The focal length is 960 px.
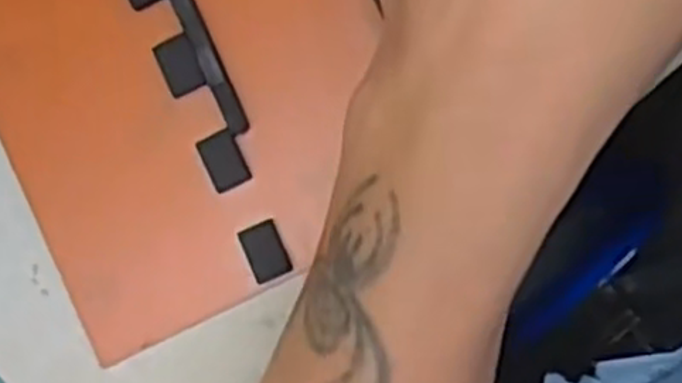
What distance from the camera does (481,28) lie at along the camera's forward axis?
19.2 centimetres

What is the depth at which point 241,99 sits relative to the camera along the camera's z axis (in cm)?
26.2

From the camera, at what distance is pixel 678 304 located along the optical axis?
18.47 inches

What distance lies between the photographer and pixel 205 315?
0.261 meters

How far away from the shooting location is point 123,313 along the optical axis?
26.5 centimetres

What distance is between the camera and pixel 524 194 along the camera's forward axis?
0.190m

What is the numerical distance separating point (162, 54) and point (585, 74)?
0.123 metres

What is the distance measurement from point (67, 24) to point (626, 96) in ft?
0.507

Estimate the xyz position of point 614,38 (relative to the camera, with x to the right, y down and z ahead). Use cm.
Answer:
(5.4, -3.0, 18.8)

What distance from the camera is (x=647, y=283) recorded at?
0.471 meters

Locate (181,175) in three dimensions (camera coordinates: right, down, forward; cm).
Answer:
(-4.3, -0.4, 26.0)

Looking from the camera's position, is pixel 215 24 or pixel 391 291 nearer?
pixel 391 291

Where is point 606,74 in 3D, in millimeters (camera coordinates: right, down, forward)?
(52, -23, 189)

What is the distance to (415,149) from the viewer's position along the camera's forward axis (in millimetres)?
197

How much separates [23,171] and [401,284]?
0.126 m

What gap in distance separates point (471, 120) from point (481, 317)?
4.0 centimetres

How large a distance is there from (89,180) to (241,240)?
0.046m

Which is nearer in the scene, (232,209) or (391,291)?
(391,291)

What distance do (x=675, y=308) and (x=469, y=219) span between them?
313mm

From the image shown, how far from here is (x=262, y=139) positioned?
10.34 inches

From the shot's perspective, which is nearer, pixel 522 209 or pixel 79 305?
pixel 522 209
